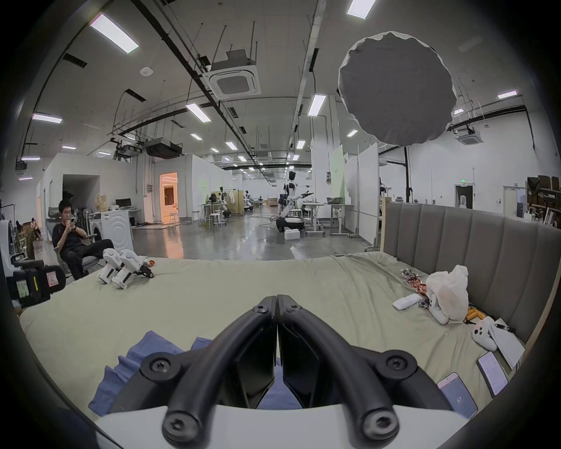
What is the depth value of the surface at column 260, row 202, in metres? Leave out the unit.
7.05
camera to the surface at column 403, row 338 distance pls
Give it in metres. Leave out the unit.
0.31
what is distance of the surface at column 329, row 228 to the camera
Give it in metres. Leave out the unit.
4.34
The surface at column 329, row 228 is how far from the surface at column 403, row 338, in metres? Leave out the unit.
4.15
